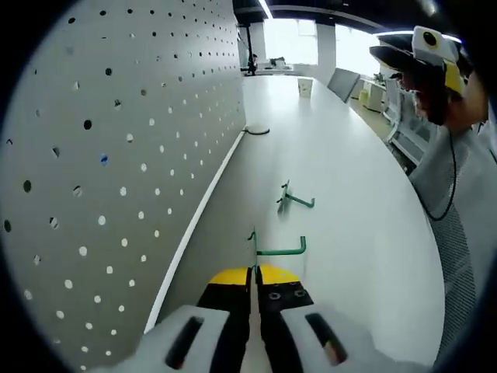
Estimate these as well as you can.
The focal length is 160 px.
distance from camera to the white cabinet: 2543 millimeters.
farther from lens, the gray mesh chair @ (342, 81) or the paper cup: The gray mesh chair.
